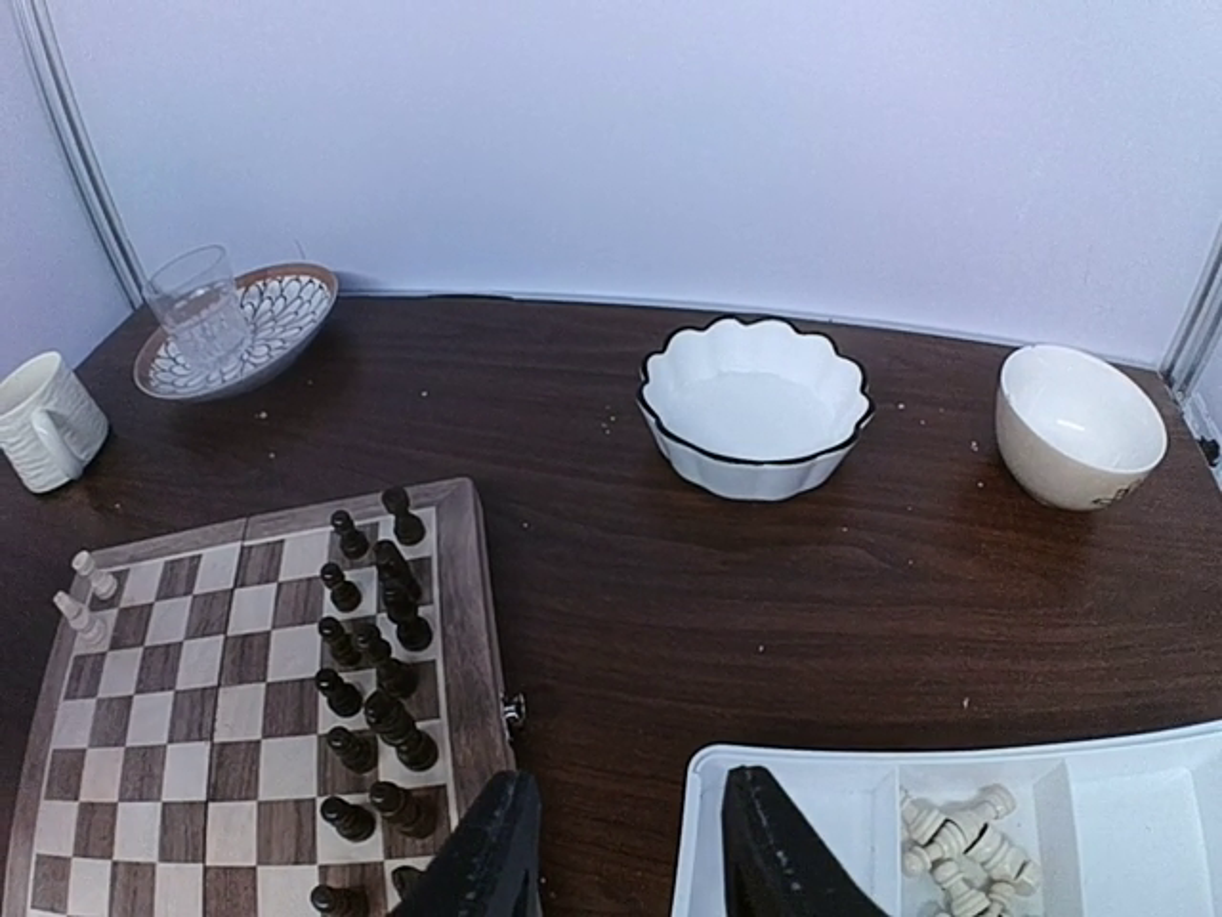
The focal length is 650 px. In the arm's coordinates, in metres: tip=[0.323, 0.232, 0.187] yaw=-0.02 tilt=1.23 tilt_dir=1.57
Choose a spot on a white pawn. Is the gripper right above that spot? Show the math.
White pawn: at (104, 583)
Where the gripper would land: (667, 915)
Offset right in the image ≈ -0.328 m
Offset up in the image ≈ 0.138 m
Image right, in the arm's axes = (cos(yaw), sin(yaw)) = (cos(-0.02), sin(-0.02)) = (1.000, -0.020)
Image up, in the arm's axes = (-sin(yaw), cos(yaw)) = (0.020, 1.000)
Move = offset right · image right + offset up · image up = -0.328 · (1.000, -0.020) + 0.138 · (0.020, 1.000) = (-0.325, 0.145) m
Goal = tip + move = (0.323, 0.232) + (-0.325, 0.145) = (-0.002, 0.377) m
Length of the move = √((-0.325)² + 0.145²) = 0.356 m
Lined up (within 0.02 m)? 0.356 ≥ 0.02, so no
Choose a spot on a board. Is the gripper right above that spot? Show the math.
Board: at (180, 772)
Where the gripper would land: (667, 915)
Offset right in the image ≈ -0.224 m
Offset up in the image ≈ 0.038 m
Image right, in the arm's axes = (cos(yaw), sin(yaw)) = (cos(-0.02), sin(-0.02)) = (1.000, -0.020)
Image up, in the arm's axes = (-sin(yaw), cos(yaw)) = (0.020, 1.000)
Move = offset right · image right + offset up · image up = -0.224 · (1.000, -0.020) + 0.038 · (0.020, 1.000) = (-0.223, 0.042) m
Goal = tip + move = (0.323, 0.232) + (-0.223, 0.042) = (0.100, 0.274) m
Length of the move = √((-0.223)² + 0.042²) = 0.227 m
Lined up (within 0.02 m)? 0.227 ≥ 0.02, so no
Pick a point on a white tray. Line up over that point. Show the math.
White tray: at (1117, 816)
Where the gripper would land: (667, 915)
Offset right in the image ≈ 0.215 m
Offset up in the image ≈ 0.004 m
Image right, in the arm's axes = (cos(yaw), sin(yaw)) = (cos(-0.02), sin(-0.02)) = (1.000, -0.020)
Image up, in the arm's axes = (-sin(yaw), cos(yaw)) = (0.020, 1.000)
Move = offset right · image right + offset up · image up = 0.215 · (1.000, -0.020) + 0.004 · (0.020, 1.000) = (0.215, 0.000) m
Goal = tip + move = (0.323, 0.232) + (0.215, 0.000) = (0.538, 0.232) m
Length of the move = √(0.215² + 0.000²) = 0.215 m
Already lined up (within 0.02 m)? 0.215 ≥ 0.02, so no
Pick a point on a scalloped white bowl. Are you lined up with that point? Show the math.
Scalloped white bowl: at (757, 405)
Where the gripper would land: (667, 915)
Offset right in the image ≈ 0.074 m
Offset up in the image ≈ 0.295 m
Image right, in the arm's axes = (cos(yaw), sin(yaw)) = (cos(-0.02), sin(-0.02)) = (1.000, -0.020)
Image up, in the arm's axes = (-sin(yaw), cos(yaw)) = (0.020, 1.000)
Move = offset right · image right + offset up · image up = 0.074 · (1.000, -0.020) + 0.295 · (0.020, 1.000) = (0.080, 0.294) m
Goal = tip + move = (0.323, 0.232) + (0.080, 0.294) = (0.403, 0.526) m
Length of the move = √(0.080² + 0.294²) = 0.305 m
Lined up (within 0.02 m)? 0.305 ≥ 0.02, so no
